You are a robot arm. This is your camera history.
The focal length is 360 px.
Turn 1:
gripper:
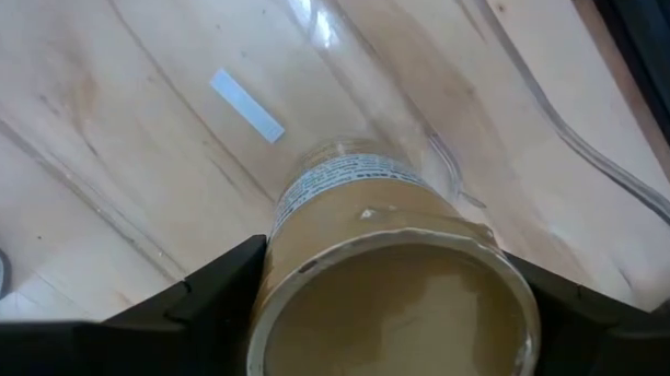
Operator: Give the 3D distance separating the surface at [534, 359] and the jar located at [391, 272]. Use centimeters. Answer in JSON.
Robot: {"value_cm": 3.5}
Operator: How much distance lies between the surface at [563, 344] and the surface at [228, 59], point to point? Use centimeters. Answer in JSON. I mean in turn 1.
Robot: {"value_cm": 15.7}
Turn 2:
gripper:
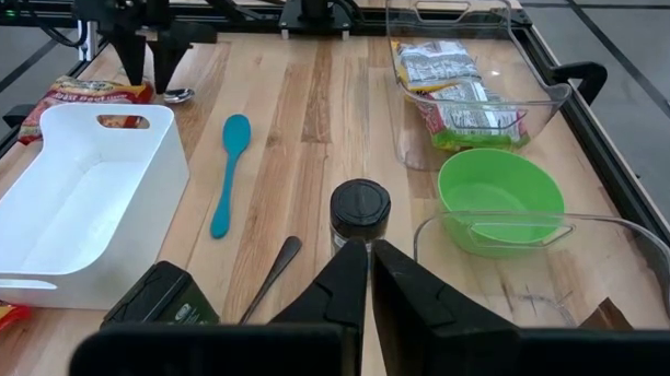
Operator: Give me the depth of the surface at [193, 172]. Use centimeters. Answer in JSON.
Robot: {"value_cm": 42.1}
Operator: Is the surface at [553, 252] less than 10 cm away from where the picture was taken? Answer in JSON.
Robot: {"value": false}
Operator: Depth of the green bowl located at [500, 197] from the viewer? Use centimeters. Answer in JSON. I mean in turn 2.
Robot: {"value_cm": 39.1}
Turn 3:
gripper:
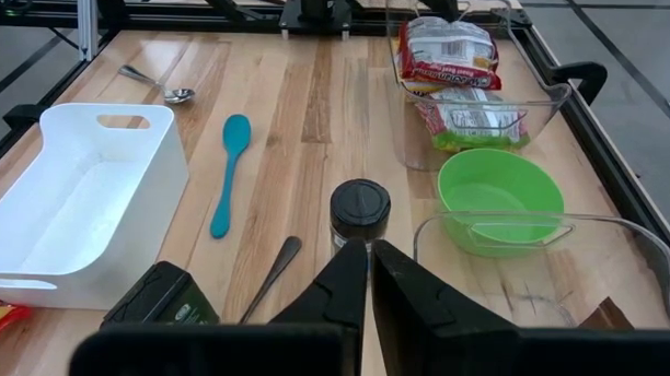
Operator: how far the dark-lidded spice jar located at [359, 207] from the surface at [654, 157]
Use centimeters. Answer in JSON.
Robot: {"value_cm": 212.5}
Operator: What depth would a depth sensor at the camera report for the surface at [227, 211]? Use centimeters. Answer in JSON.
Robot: {"value_cm": 38.3}
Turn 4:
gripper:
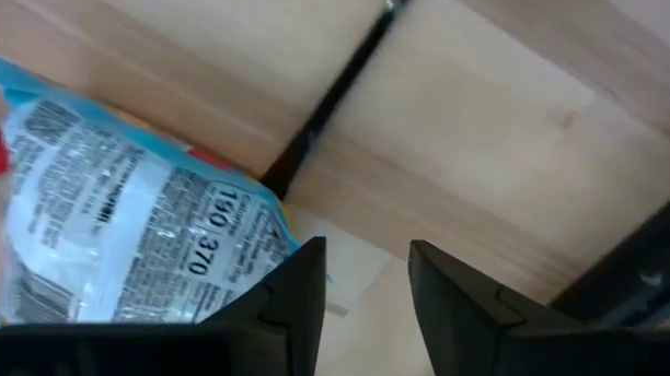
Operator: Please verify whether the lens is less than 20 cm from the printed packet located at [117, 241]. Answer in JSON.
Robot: {"value": true}
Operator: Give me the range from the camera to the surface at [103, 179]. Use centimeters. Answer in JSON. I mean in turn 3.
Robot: {"value_cm": 41.1}
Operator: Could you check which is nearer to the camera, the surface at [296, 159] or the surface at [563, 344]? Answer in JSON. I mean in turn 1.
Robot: {"value": "surface at [563, 344]"}
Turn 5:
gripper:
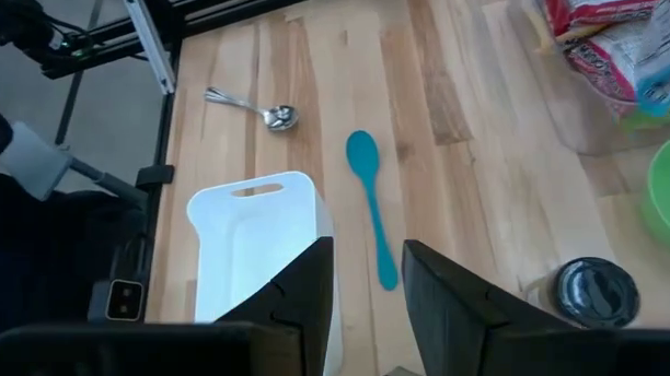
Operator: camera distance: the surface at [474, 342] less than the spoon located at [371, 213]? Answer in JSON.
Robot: {"value": true}
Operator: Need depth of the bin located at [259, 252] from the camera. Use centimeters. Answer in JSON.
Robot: {"value_cm": 40.7}
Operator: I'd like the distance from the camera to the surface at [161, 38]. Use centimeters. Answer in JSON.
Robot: {"value_cm": 56.7}
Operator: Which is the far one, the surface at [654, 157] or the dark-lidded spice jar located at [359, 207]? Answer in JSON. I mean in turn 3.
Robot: {"value": "surface at [654, 157]"}
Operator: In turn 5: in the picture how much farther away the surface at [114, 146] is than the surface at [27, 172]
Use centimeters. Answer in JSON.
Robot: {"value_cm": 116.2}
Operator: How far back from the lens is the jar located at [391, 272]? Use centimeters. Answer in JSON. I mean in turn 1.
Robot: {"value_cm": 7.3}
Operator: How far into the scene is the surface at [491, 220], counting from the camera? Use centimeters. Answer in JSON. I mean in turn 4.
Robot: {"value_cm": 14.1}
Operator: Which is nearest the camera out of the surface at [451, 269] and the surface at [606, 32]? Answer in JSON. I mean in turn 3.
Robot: {"value": "surface at [451, 269]"}
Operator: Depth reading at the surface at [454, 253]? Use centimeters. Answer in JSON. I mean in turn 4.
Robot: {"value_cm": 15.0}
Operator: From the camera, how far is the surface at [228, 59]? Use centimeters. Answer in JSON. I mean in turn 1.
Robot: {"value_cm": 16.0}
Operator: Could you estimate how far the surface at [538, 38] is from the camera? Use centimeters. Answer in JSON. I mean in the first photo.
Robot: {"value_cm": 16.6}
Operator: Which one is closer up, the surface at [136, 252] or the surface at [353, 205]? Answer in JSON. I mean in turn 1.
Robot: {"value": "surface at [353, 205]"}
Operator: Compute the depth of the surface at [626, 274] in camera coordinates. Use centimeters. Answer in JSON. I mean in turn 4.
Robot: {"value_cm": 13.8}
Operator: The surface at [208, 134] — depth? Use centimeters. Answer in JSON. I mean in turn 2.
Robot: {"value_cm": 46.6}
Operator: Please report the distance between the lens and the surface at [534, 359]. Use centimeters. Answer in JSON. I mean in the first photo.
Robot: {"value_cm": 7.2}
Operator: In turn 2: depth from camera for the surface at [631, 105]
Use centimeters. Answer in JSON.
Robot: {"value_cm": 203.5}
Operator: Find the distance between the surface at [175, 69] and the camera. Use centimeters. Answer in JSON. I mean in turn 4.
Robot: {"value_cm": 12.3}
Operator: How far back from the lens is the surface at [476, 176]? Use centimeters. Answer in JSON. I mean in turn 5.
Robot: {"value_cm": 37.0}
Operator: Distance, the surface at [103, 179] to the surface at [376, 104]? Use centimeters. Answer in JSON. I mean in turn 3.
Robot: {"value_cm": 36.2}
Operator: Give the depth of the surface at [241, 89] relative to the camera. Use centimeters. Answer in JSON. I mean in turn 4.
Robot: {"value_cm": 12.5}
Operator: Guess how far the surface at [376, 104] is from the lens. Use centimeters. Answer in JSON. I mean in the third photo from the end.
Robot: {"value_cm": 51.2}
